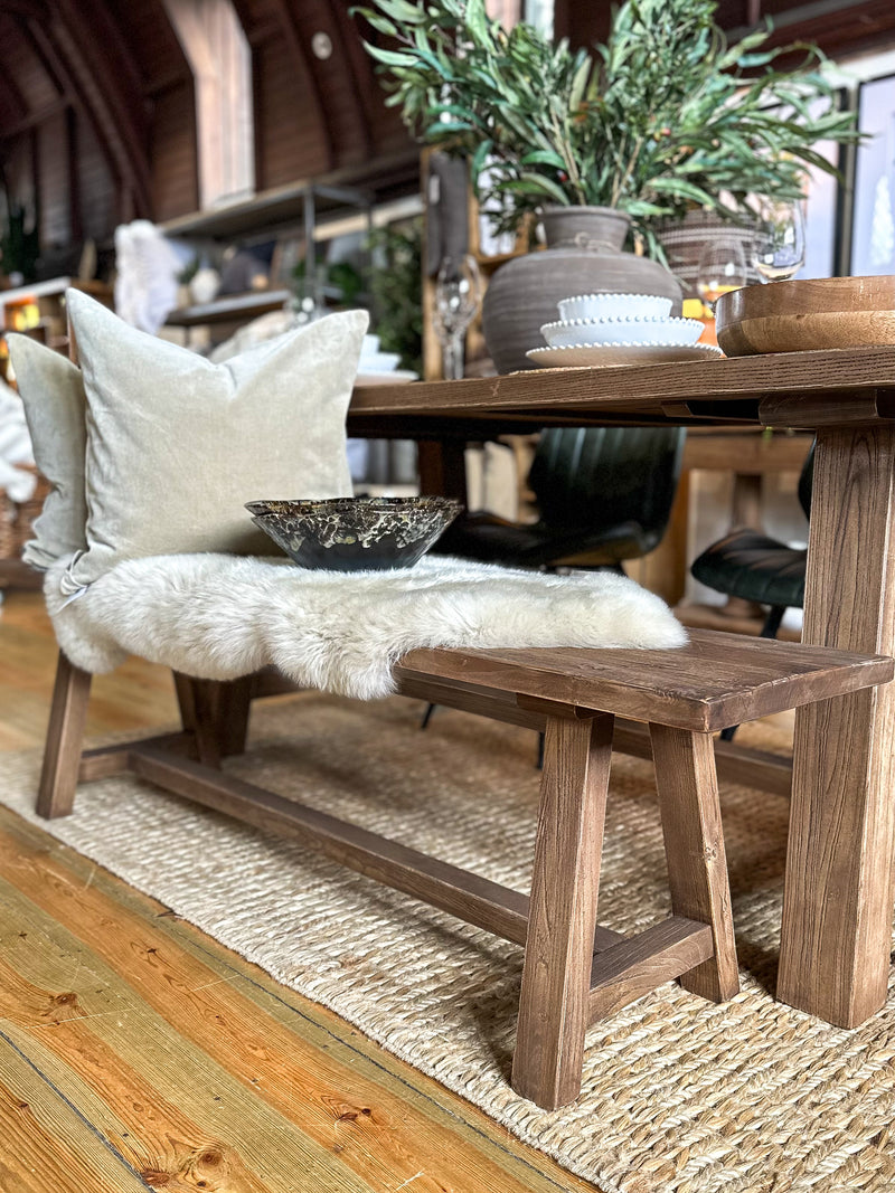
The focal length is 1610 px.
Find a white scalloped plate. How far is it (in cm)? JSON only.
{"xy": [621, 353], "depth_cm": 226.7}
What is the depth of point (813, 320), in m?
1.988
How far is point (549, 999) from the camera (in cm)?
191.9
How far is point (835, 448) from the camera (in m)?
2.064
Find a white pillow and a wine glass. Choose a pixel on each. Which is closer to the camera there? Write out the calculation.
White pillow: at (204, 435), depth ≈ 251.2 cm
Wine glass: at (457, 308), depth ≈ 303.2 cm
Comparison: 251.2 < 303.2
Closer to the camera: white pillow
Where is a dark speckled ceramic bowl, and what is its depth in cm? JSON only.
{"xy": [356, 529], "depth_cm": 226.1}
